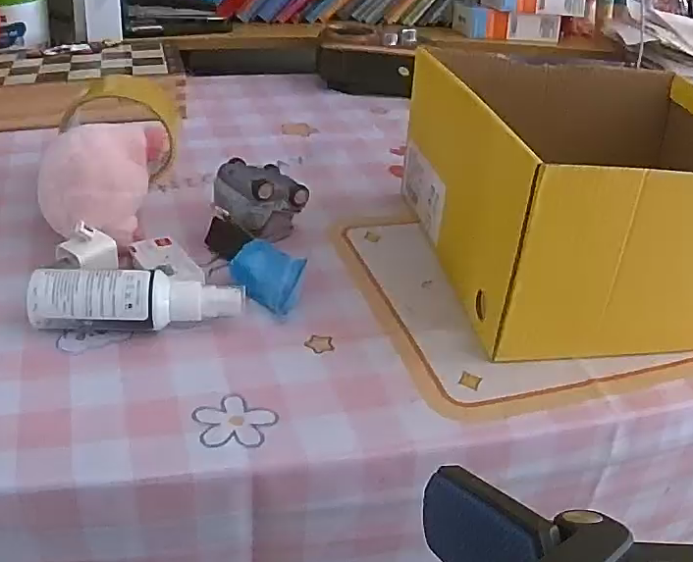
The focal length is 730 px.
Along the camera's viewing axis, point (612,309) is 15.4 inches out.
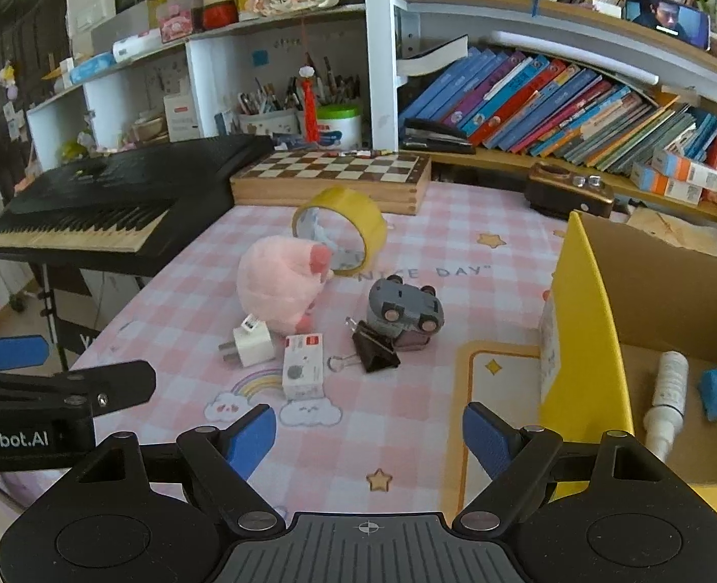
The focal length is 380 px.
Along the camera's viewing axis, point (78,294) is 64.5 inches out.
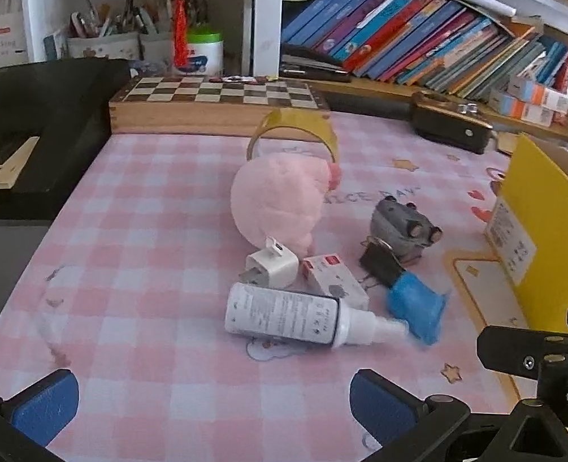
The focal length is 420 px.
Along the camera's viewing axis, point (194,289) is 12.0 inches out.
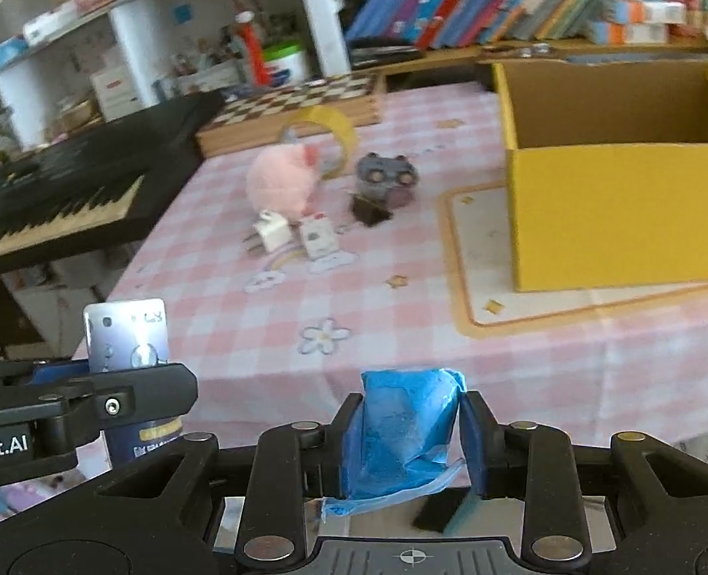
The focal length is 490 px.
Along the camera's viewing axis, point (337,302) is 15.7 inches out.
